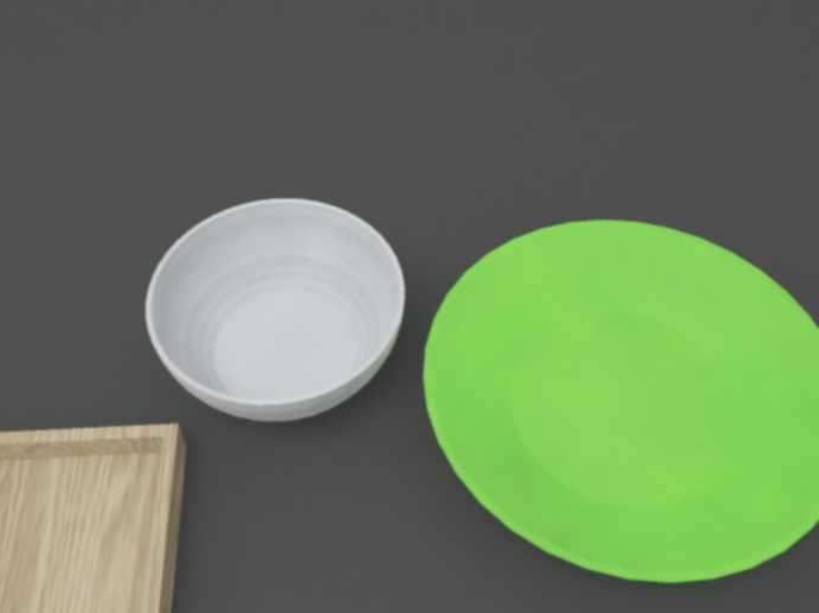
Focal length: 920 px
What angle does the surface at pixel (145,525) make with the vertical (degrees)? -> 90
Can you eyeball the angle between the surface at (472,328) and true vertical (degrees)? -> 55
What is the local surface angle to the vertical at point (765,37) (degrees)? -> 90
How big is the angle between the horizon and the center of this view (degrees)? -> 54
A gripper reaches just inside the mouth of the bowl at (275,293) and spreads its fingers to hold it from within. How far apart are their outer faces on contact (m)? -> 0.095
